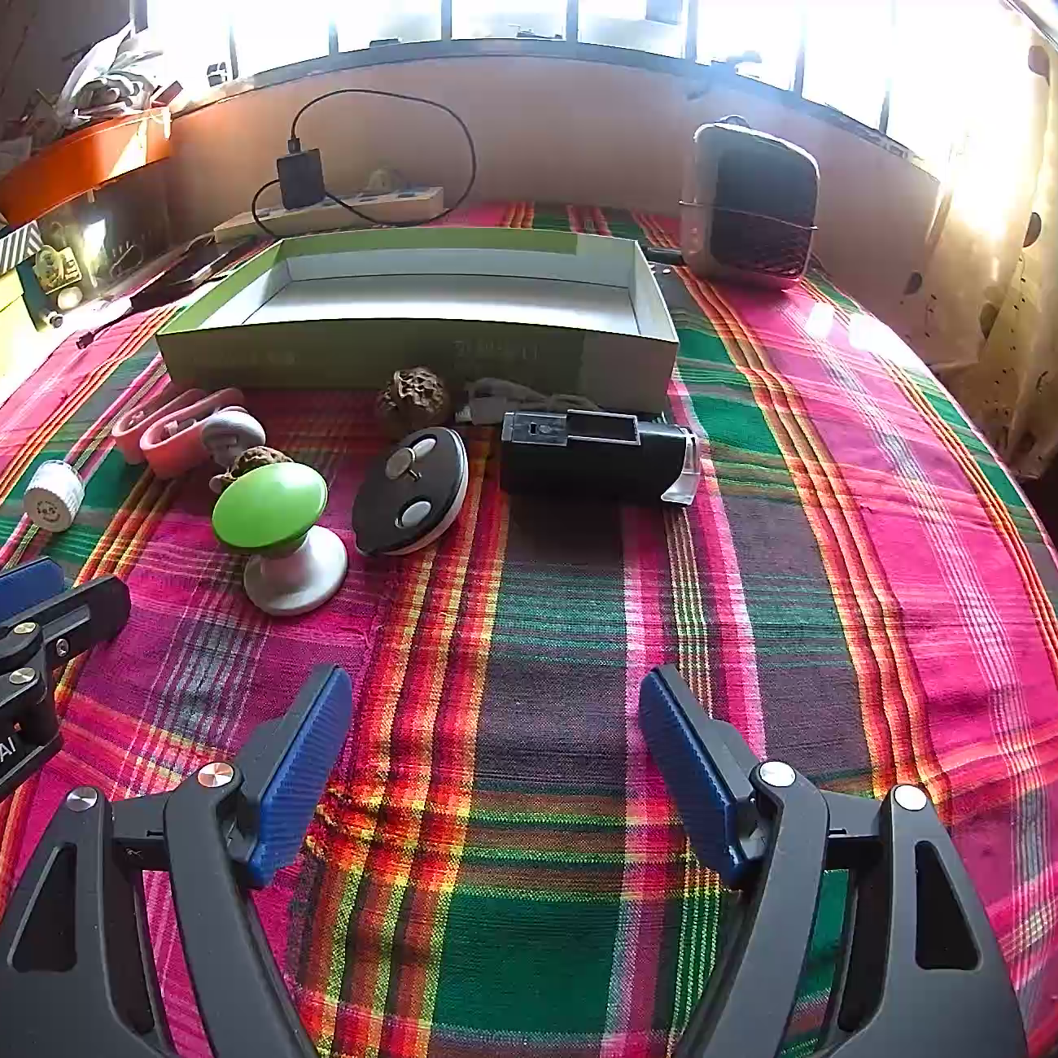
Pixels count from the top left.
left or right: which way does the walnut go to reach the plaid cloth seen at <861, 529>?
Right.
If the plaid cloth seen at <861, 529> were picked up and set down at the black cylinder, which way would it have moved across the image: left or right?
Left.
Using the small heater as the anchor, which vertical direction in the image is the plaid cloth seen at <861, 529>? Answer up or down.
Down.
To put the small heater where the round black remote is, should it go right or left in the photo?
Left.
